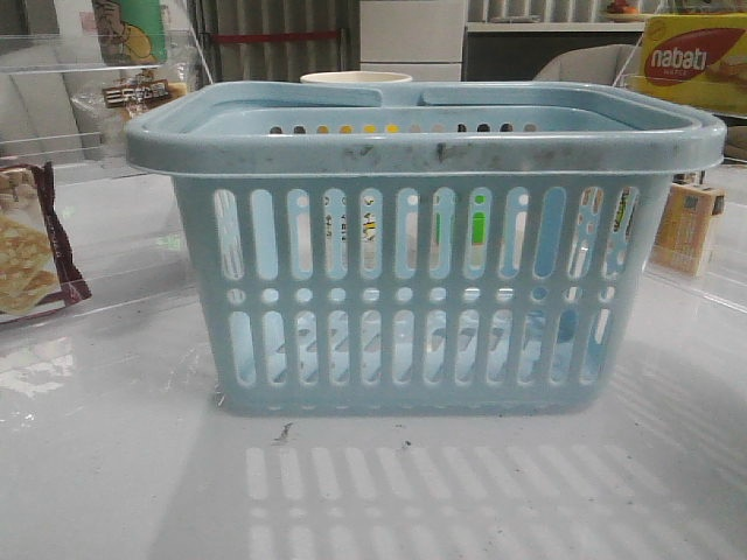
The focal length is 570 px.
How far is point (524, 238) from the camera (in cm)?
30.8
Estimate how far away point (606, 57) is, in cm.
162.9
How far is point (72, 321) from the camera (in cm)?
48.6
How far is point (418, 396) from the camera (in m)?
0.36
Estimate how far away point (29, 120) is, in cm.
149.3
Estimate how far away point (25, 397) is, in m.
0.39
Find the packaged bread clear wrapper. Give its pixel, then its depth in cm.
(103, 99), 54.6 cm
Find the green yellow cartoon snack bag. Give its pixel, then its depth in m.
(128, 32), 0.585 m
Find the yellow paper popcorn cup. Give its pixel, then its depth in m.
(328, 78), 0.668 m
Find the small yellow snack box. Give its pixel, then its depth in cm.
(682, 233), 53.9 cm
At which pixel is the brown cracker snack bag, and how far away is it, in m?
(39, 275), 0.473 m
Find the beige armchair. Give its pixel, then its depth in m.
(612, 64), 1.629 m
